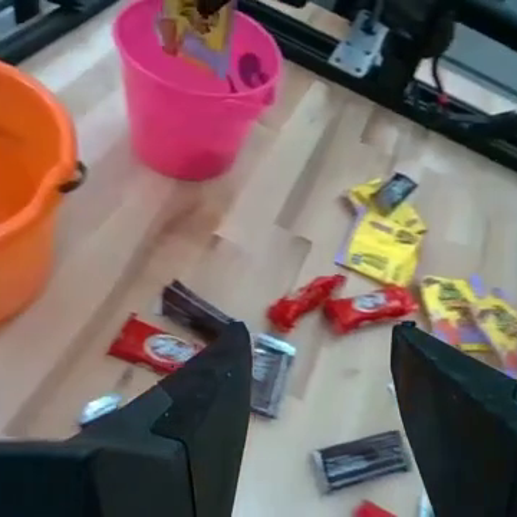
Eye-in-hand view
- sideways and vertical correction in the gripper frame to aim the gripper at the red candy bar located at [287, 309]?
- 0.6 cm to the left, 11.3 cm down
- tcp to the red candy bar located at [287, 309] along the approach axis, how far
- 25.5 cm
